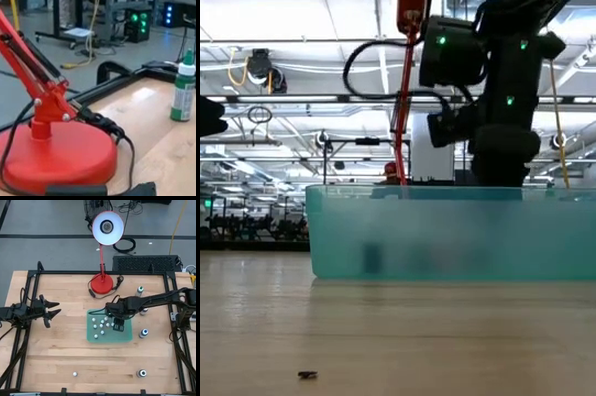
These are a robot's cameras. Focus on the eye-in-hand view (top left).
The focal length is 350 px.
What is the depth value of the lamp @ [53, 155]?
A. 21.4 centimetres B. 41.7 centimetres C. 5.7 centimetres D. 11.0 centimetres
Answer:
B.
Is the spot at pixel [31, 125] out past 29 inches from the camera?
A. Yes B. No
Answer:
B.
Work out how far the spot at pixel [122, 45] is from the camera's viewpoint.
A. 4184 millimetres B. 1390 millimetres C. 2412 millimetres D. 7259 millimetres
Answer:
A.
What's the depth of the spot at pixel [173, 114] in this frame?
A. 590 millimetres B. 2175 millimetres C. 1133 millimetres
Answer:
A.
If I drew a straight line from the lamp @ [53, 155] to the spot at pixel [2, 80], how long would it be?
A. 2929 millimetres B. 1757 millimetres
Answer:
A.
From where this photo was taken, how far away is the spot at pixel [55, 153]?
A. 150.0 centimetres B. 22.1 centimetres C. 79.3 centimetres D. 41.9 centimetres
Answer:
D.
